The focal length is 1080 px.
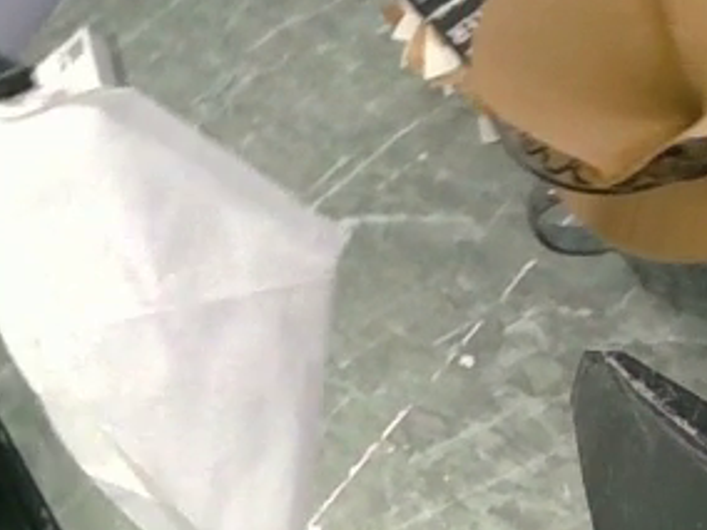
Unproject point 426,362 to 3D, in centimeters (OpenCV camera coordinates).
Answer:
(3.8, 5.1, 57.6)

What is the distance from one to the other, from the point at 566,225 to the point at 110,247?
1.195 feet

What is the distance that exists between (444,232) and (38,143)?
375mm

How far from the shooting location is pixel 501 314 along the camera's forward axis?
22.12 inches

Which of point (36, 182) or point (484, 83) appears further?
point (484, 83)

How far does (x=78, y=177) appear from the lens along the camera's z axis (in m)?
0.239

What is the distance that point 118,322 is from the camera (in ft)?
0.739

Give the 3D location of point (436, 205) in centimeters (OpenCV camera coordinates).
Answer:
(4.6, -3.4, 60.6)

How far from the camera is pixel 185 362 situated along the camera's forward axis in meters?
0.228

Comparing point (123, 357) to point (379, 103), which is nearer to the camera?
point (123, 357)

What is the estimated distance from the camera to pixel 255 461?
228 millimetres

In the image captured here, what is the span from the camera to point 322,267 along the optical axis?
0.820 feet

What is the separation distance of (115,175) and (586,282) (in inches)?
13.64

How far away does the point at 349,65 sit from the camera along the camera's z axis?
2.230ft

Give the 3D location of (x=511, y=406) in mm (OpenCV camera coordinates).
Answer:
(78, 70, 540)

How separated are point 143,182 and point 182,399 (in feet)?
0.167

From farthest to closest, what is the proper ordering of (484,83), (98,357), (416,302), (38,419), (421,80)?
1. (38,419)
2. (421,80)
3. (416,302)
4. (484,83)
5. (98,357)

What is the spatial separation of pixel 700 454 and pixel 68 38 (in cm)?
82.0

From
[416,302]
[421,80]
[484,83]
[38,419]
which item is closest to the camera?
[484,83]

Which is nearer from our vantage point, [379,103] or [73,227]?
[73,227]

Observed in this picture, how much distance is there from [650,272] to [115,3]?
0.519m

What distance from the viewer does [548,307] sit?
1.797 feet

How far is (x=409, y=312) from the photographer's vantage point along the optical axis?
592mm
